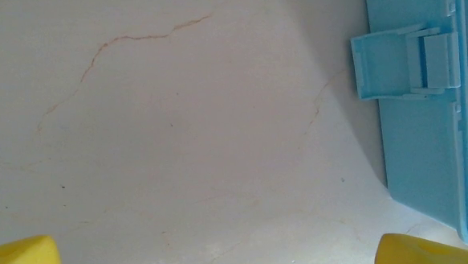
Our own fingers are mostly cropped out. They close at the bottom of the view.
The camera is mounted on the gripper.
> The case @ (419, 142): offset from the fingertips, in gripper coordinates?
14.4 centimeters right / 2.9 centimeters down / 12.8 centimeters forward
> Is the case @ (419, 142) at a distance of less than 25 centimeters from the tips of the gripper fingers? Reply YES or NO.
YES
